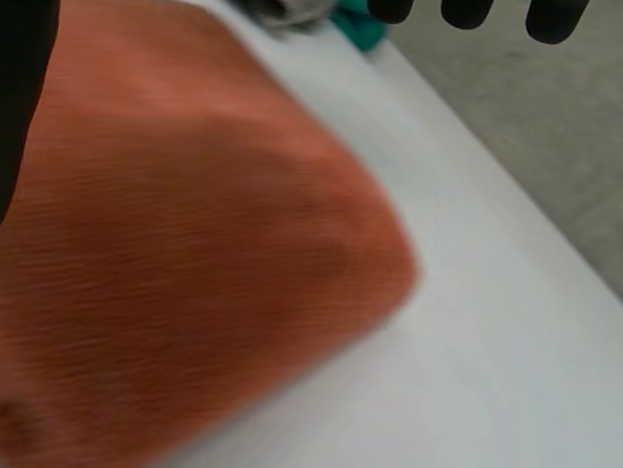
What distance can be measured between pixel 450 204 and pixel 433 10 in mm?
400

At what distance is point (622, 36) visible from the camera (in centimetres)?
61.6

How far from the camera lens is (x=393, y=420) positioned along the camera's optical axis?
0.826ft

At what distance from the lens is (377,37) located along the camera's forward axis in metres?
0.623

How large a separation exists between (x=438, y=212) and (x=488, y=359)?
144 millimetres

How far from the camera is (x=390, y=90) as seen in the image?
1.968 feet

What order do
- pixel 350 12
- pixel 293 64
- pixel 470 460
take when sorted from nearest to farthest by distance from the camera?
1. pixel 470 460
2. pixel 293 64
3. pixel 350 12

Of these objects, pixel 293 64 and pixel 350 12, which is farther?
pixel 350 12

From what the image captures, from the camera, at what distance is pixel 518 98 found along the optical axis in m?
0.690

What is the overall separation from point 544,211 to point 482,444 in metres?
0.456

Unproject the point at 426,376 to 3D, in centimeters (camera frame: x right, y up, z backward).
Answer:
(5.8, -7.2, -28.8)

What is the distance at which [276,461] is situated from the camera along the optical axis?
0.203 metres

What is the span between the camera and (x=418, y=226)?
405 mm

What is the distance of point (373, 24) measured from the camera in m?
0.611

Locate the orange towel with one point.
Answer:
(155, 263)

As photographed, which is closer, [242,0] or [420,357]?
[420,357]

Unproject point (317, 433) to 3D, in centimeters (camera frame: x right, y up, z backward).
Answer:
(0.2, -7.8, -22.2)

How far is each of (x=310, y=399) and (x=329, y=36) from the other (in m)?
0.444
